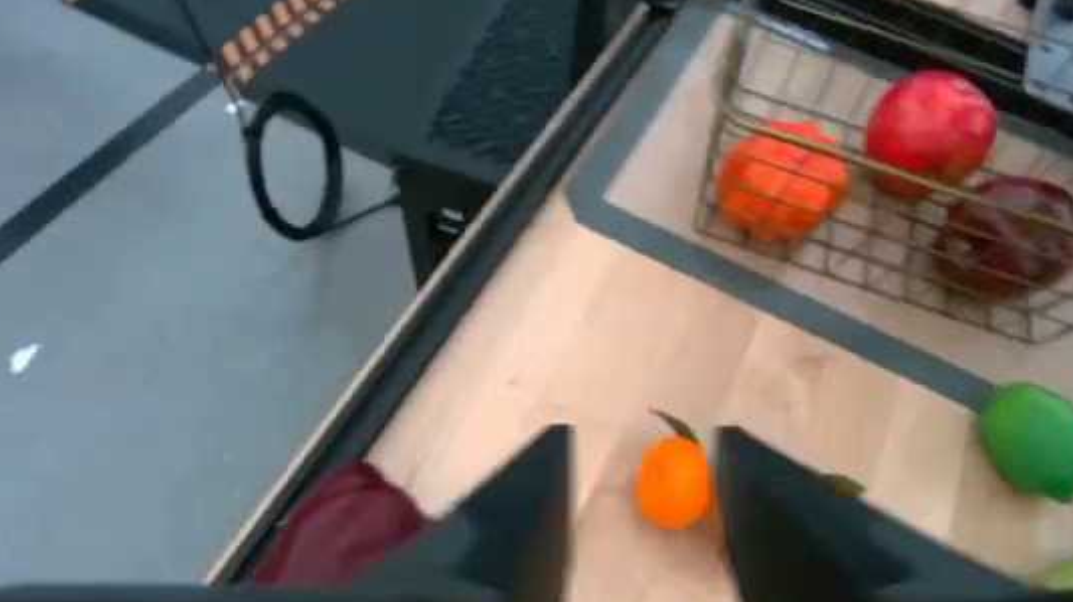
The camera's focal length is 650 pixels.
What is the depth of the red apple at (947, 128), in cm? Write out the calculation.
Actual size ≈ 8.0 cm
Edge pixels: (875, 104), (994, 144)
Apparent size = sqrt((994 - 875)^2 + (144 - 104)^2) = 126 px
Depth = focal length * actual size / apparent size = 650 * 8.0 / 126 = 41.3 cm
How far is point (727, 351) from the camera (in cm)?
39.6
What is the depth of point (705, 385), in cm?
38.4
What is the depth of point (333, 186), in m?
1.387
